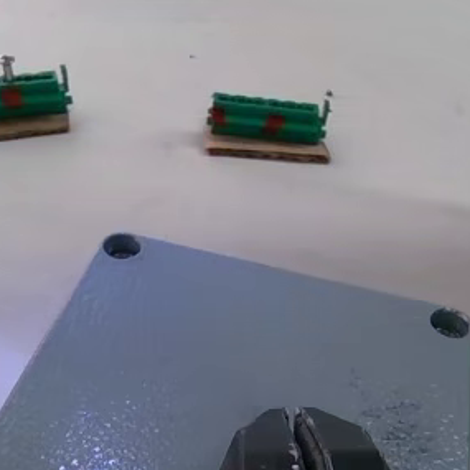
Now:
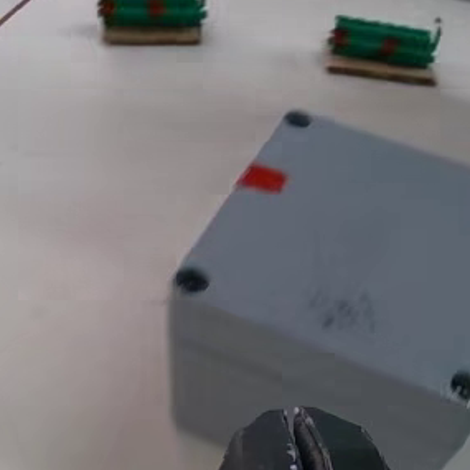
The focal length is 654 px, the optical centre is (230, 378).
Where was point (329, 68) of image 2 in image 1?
[209, 150]
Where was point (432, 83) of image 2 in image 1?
[326, 160]
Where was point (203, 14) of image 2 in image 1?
[68, 99]
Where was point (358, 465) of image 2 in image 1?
on the gripper
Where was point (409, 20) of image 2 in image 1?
[298, 92]
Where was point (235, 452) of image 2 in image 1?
on the gripper
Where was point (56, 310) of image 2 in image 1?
out of view
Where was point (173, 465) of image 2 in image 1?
out of view
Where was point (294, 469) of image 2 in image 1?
on the gripper
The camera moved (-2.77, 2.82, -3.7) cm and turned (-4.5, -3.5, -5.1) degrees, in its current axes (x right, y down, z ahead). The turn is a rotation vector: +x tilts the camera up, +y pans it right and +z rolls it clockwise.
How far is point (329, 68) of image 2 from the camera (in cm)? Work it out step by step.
In image 1: (209, 150)
Lens distortion: small
Corrected for the turn = (209, 150) rotated by (4.5, 3.5, 5.1) degrees = (272, 91)
Disparity in x = 272 − 329 = -57 px
Pixels from centre = 272 − 230 = 42 px
Depth = (focal length × move right − pixels from centre × move ahead) / disparity = (654 × (-2.77) − 42 × (-3.7)) / (-57) = (-1811.58 − (-155.4)) / (-57) = -1656.18 / (-57) = 29.1 cm
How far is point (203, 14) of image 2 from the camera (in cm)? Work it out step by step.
In image 1: (68, 99)
Lens distortion: too large to triangulate
Depth ≈ 29.6 cm
